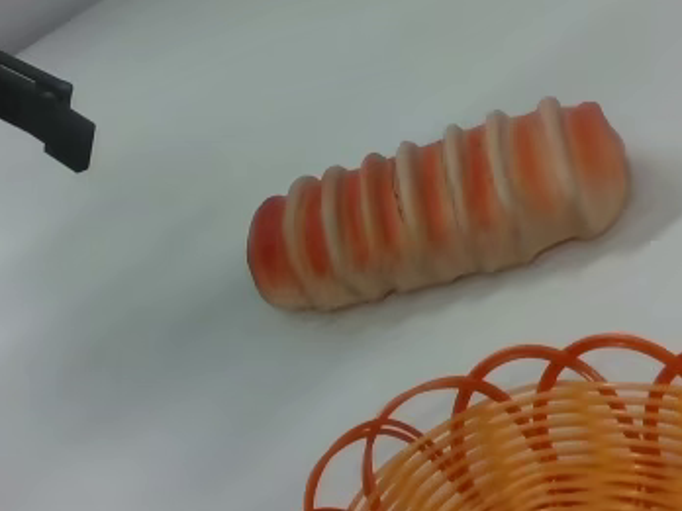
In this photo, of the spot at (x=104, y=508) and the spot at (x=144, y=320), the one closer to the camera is the spot at (x=104, y=508).
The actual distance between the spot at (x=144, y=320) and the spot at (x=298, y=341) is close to 92 millimeters.
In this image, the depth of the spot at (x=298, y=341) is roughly 459 millimeters.
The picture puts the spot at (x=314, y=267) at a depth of 447 millimeters.
